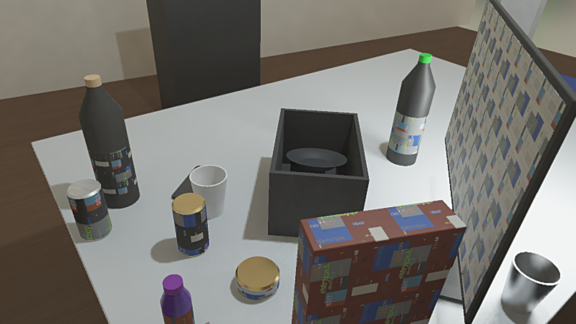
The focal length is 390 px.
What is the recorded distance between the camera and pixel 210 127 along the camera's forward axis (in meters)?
1.289

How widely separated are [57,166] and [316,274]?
90.9cm

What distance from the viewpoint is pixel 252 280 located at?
28.75 inches

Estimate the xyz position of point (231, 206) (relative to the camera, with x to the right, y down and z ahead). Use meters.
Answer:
(-0.137, 0.109, 0.959)

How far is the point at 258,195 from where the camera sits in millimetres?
1001

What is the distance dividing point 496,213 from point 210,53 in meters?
2.082

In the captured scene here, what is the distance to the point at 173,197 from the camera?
0.967 metres

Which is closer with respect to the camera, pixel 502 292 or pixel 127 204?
pixel 502 292

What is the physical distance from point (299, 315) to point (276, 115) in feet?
3.074

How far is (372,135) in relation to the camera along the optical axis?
50.76 inches

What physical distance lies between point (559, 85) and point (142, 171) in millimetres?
946

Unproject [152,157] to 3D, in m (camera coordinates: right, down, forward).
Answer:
(-0.389, -0.013, 1.125)

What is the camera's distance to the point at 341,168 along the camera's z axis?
1.114 metres

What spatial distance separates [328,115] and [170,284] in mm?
609

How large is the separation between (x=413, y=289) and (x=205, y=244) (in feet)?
1.479

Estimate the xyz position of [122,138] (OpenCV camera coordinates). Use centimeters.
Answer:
(-36.3, -5.1, 86.1)

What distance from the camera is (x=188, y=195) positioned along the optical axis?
79.4cm

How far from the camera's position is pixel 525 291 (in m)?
0.703

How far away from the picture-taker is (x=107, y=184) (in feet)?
2.925

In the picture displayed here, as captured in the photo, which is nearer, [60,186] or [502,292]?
[502,292]
